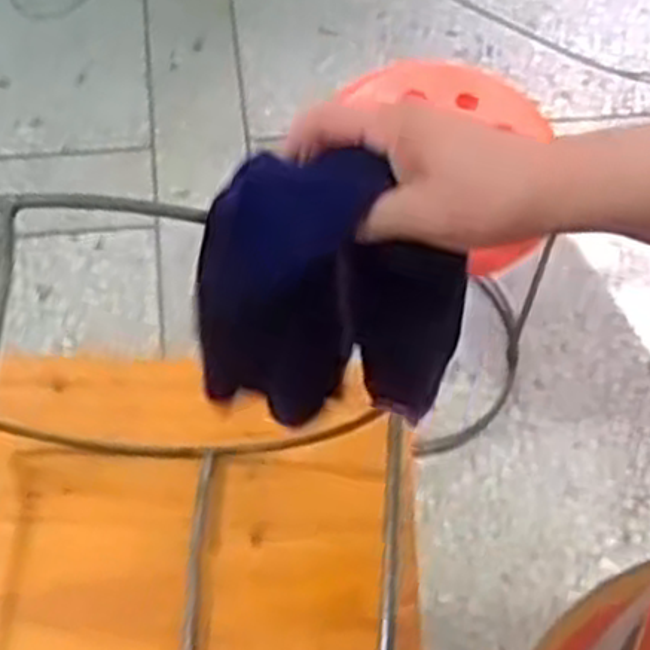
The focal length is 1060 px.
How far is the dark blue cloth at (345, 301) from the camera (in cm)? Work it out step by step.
Edge pixels: (312, 156), (312, 420)
Physical span ≈ 13.9 cm
Apparent span = 420 − 156 = 264 px
Distance = focal length × physical span ÷ apparent span = 1060 × 13.9 ÷ 264 = 55.8 cm
